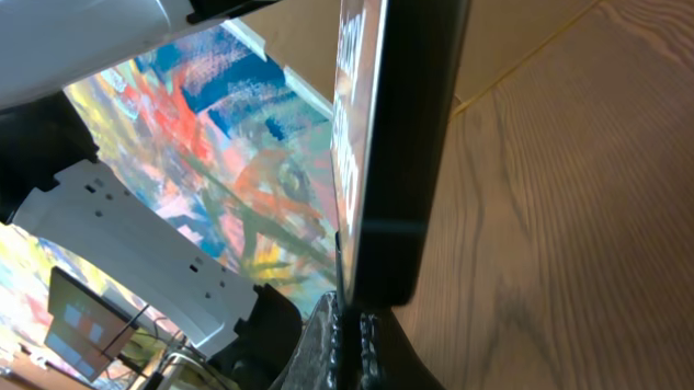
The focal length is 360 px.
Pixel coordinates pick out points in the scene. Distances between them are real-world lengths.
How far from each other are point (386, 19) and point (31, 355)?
152.56 inches

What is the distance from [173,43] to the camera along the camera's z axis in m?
0.810

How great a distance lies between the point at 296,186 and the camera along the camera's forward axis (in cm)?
99.3

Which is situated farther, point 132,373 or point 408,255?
point 132,373

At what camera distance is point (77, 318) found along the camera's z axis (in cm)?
161.2

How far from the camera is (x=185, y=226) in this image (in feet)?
4.024

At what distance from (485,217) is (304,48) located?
0.512 metres

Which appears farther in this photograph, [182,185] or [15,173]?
[182,185]

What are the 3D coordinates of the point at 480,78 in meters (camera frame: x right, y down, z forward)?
(0.256, -0.223, 0.678)

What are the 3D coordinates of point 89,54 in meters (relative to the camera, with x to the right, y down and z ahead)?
(-0.159, -0.087, 0.214)

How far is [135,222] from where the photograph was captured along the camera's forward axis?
30.1cm

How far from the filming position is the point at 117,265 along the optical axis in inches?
11.23

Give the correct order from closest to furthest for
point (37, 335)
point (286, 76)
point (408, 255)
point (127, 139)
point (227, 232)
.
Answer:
point (408, 255), point (286, 76), point (127, 139), point (227, 232), point (37, 335)

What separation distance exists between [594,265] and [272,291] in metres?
0.284

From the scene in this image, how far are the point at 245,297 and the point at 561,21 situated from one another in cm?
64.8

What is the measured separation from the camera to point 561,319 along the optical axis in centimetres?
26.9

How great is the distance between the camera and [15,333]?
2574 mm

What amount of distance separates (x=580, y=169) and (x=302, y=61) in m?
0.571

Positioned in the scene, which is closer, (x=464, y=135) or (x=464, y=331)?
(x=464, y=331)

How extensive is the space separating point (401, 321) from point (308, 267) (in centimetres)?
80.6

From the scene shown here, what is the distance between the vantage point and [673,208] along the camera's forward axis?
25.6 cm

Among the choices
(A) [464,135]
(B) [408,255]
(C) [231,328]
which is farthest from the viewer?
(A) [464,135]

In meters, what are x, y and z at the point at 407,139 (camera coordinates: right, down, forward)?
(0.008, -0.007, 0.047)
